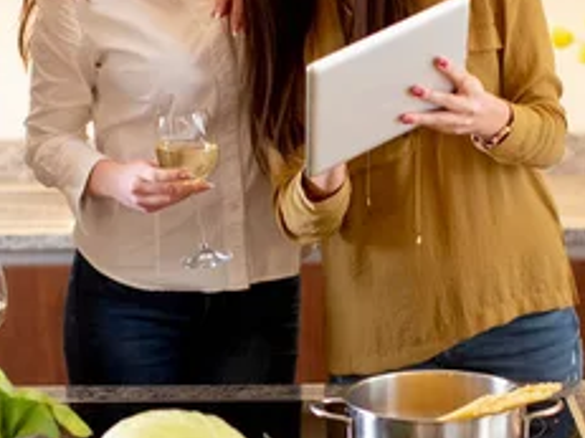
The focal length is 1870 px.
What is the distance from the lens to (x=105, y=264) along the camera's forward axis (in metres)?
2.86

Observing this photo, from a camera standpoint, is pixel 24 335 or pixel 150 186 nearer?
pixel 150 186

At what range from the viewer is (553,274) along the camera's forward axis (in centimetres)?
268

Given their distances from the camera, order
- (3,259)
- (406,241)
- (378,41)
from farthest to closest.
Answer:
(3,259) → (406,241) → (378,41)

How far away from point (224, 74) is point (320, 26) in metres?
0.22

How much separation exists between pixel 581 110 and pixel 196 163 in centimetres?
201

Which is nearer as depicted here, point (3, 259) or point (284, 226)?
point (284, 226)

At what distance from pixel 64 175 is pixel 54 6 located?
266 millimetres

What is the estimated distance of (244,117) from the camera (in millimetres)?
2790

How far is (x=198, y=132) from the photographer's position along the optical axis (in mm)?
2532

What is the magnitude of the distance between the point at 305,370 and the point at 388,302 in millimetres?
1232

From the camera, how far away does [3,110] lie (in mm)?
4401

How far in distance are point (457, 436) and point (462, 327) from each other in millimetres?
609

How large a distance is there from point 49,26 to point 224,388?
2.20 ft

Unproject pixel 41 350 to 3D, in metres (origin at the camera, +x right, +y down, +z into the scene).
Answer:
(-0.51, 0.27, 3.81)

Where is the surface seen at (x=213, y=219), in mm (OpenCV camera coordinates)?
(-119, 0, 2826)

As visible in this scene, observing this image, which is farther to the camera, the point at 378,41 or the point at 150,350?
the point at 150,350

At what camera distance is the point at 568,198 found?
160 inches

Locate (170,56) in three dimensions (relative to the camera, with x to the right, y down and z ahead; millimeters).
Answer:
(-182, -243, 2799)

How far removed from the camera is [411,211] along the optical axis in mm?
2630

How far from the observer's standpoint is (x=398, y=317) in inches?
104

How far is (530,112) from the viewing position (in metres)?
2.54

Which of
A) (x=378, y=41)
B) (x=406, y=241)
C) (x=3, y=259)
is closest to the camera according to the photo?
(x=378, y=41)
